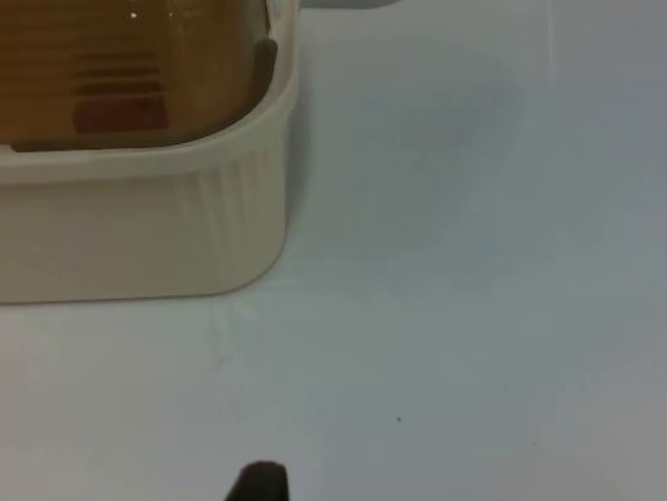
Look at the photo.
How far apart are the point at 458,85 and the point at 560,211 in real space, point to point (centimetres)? 15.6 centimetres.
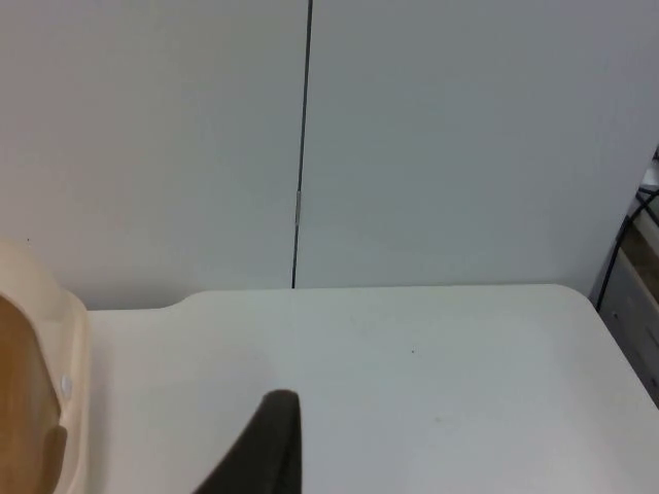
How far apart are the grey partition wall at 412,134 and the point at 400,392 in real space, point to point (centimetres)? 26.8 centimetres.
